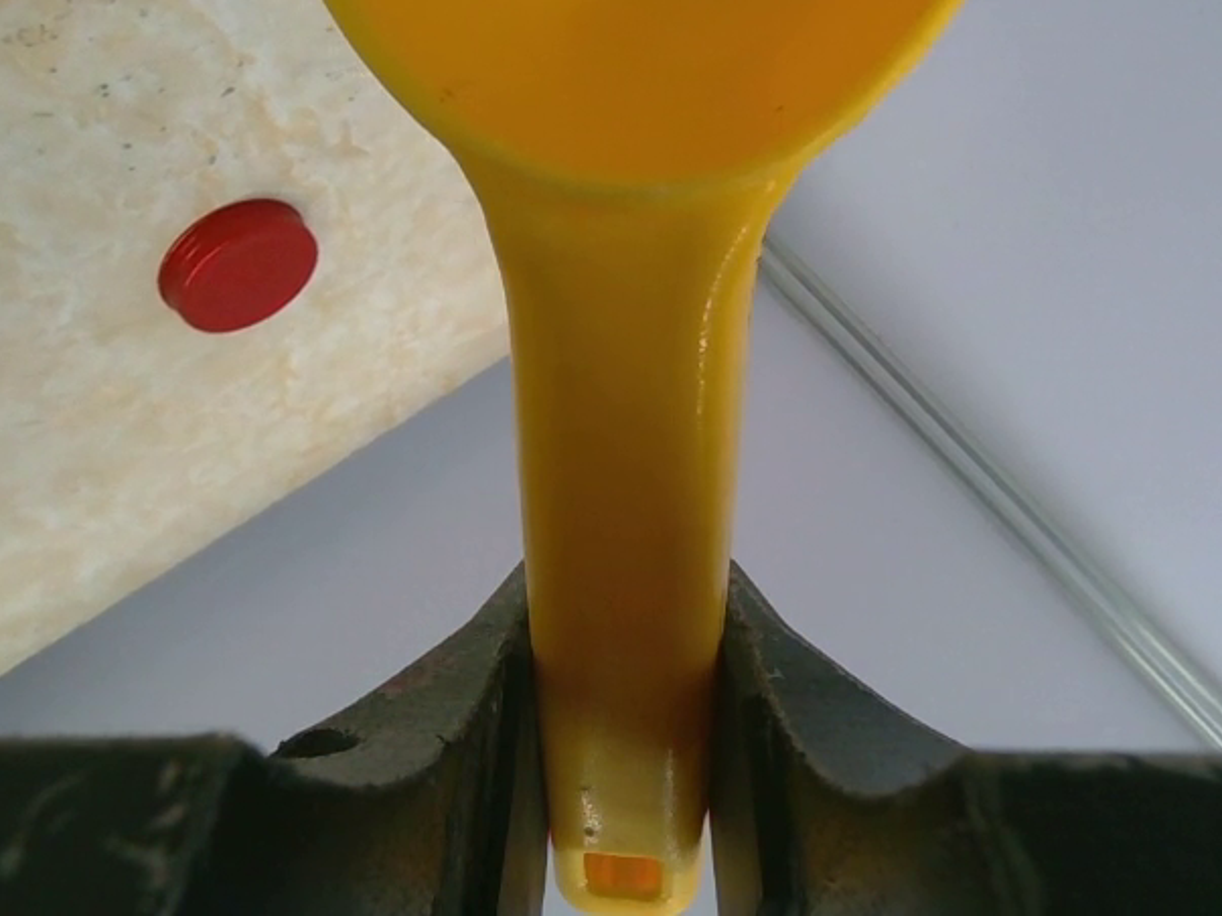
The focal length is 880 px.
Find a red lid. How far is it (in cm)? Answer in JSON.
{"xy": [242, 258], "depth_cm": 34.7}
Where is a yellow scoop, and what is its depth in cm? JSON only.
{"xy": [635, 75], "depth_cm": 6.6}
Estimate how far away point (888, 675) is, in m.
0.693
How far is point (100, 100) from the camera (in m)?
0.264
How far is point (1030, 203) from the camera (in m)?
0.630
